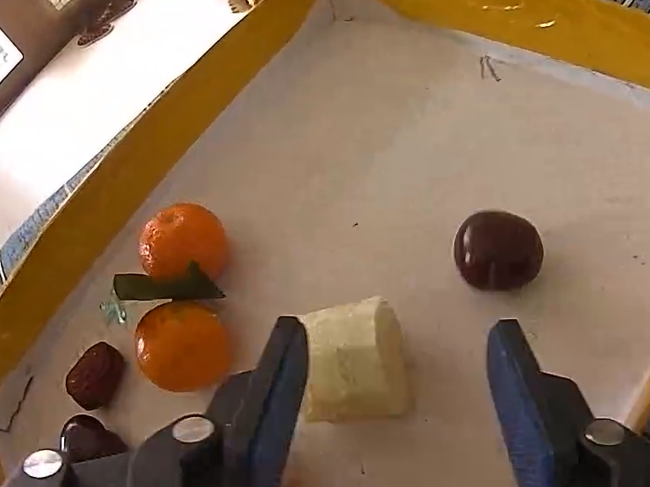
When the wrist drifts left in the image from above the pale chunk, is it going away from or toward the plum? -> Away from
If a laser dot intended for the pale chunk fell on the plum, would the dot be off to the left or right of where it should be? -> Right
